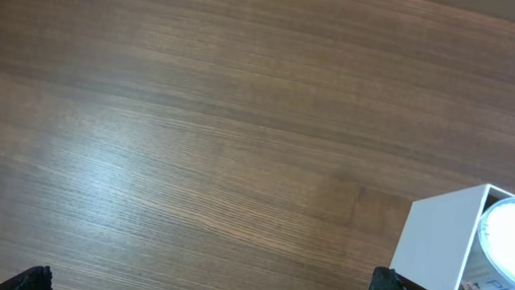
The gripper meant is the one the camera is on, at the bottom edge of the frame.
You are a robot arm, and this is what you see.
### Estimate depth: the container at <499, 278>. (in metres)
Roughly 0.246 meters.

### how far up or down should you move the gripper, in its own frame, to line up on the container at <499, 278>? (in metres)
The up/down offset of the container at <499, 278> from the tool axis, in the gripper's own frame, is 0.112 meters down.

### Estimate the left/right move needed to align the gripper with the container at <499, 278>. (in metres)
Roughly 0.217 meters to the right for the container at <499, 278>.

